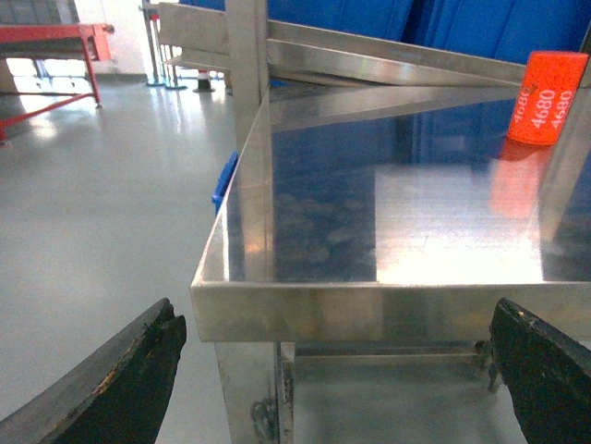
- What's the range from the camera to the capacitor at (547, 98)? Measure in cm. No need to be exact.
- 36 cm
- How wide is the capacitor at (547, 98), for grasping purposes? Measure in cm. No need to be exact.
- 5 cm
